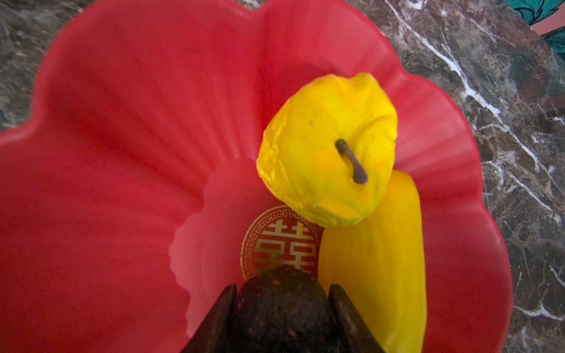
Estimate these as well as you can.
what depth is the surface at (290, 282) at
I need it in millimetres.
The surface at (290, 282) sits 79 mm from the camera.

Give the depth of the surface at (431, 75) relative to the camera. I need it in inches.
Looking through the camera, the surface at (431, 75) is about 7.6 in away.

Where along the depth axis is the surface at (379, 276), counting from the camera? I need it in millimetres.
The distance from the camera to the surface at (379, 276) is 95 mm.

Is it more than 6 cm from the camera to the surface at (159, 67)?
Yes.

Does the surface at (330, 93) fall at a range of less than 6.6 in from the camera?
Yes.

